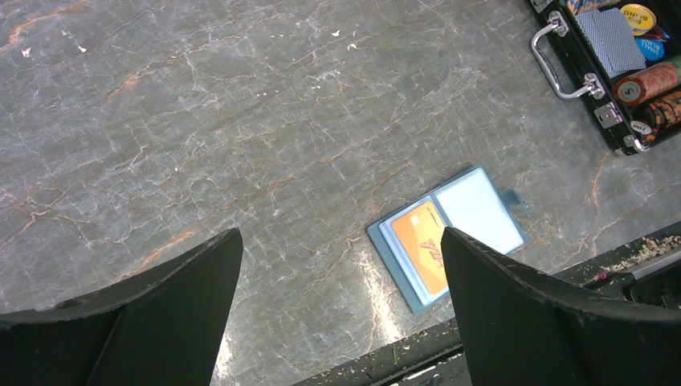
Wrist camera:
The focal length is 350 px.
- Is the gap between the fingertips and the orange credit card at (419, 225) smaller than 10 centimetres? Write 1 for yes and 0 for no.
- 0
